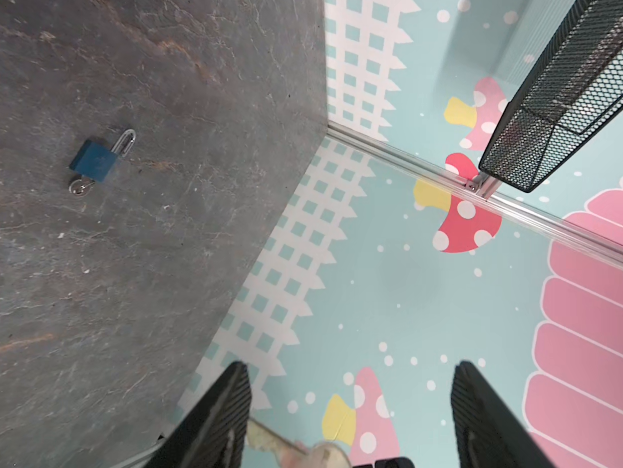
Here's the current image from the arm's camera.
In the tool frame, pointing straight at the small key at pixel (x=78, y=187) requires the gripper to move down.
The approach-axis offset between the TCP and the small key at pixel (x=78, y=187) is 18.2 cm.
